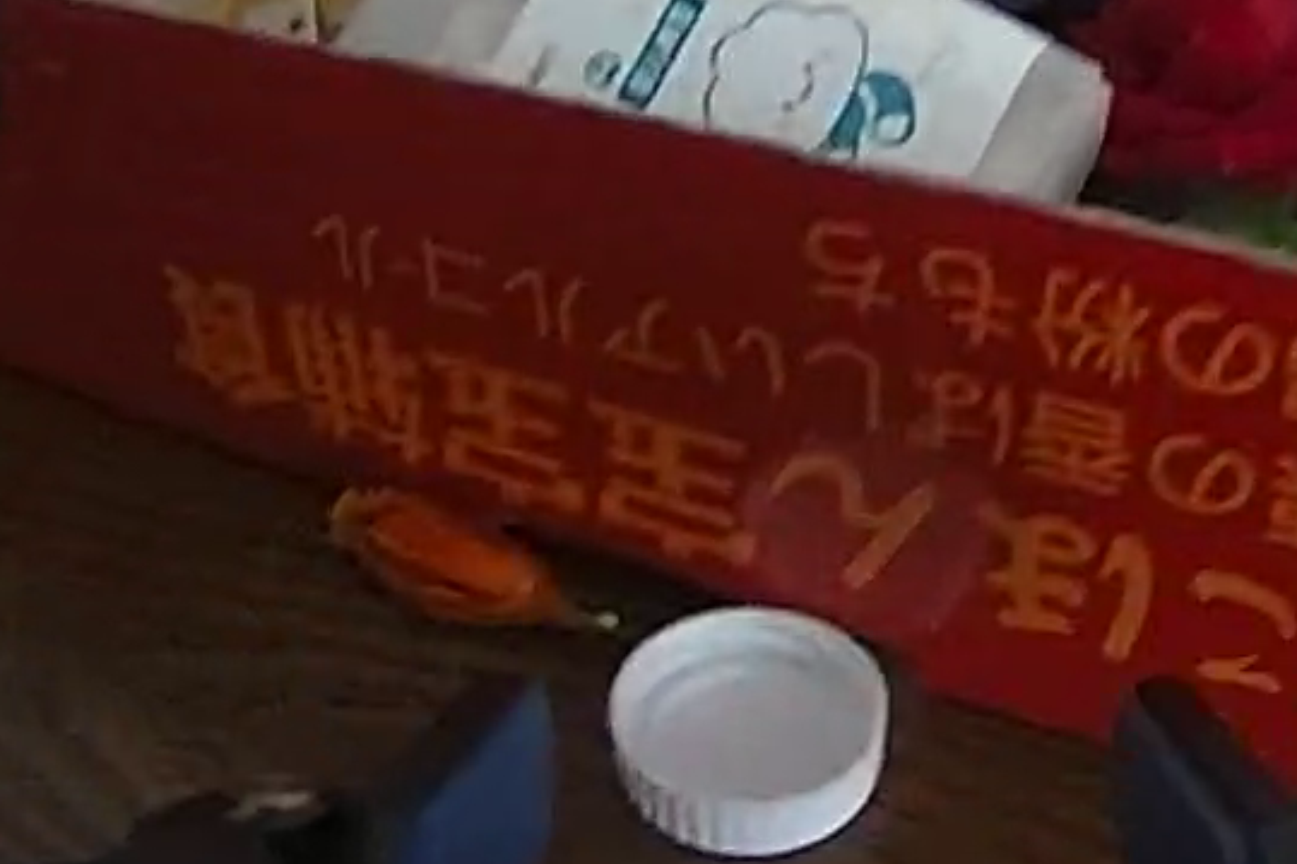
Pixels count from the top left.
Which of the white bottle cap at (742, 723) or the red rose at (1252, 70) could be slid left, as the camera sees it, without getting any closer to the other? the white bottle cap
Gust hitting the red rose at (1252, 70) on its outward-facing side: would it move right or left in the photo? left
